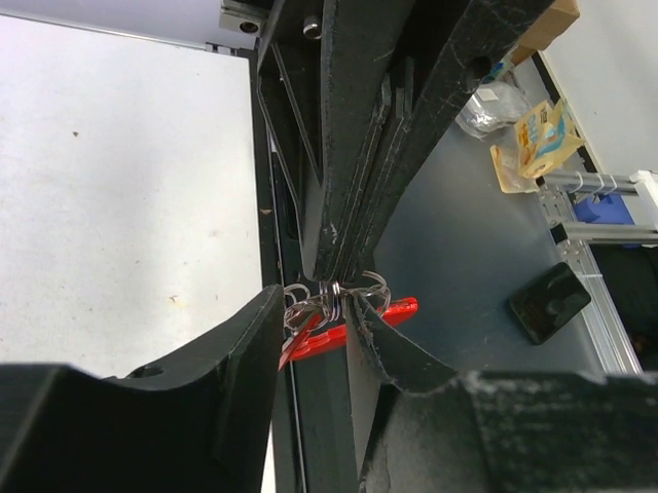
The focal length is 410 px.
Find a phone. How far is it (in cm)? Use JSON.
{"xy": [548, 301], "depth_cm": 64.8}
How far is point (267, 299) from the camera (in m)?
0.128
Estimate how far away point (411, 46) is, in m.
0.106
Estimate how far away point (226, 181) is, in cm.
56.6
